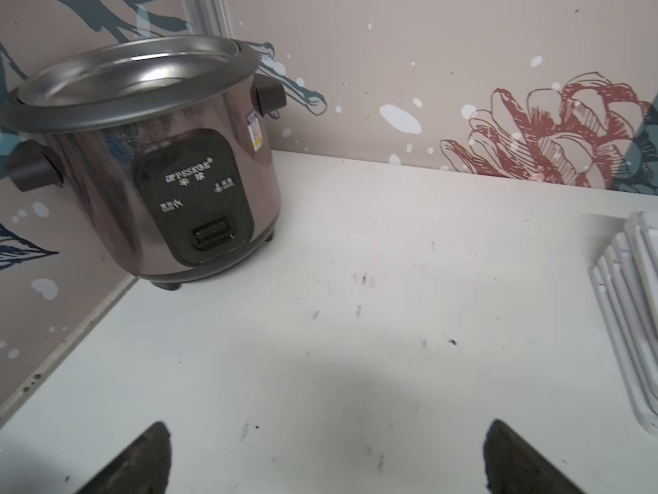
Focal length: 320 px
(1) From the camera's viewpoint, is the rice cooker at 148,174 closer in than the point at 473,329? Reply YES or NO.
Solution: YES
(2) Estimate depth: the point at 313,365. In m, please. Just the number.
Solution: 0.259
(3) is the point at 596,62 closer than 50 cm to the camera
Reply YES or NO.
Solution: YES
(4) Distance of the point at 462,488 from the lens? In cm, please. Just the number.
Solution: 19.5
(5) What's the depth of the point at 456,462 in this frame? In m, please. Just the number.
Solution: 0.205
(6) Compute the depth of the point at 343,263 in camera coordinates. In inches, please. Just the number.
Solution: 13.3
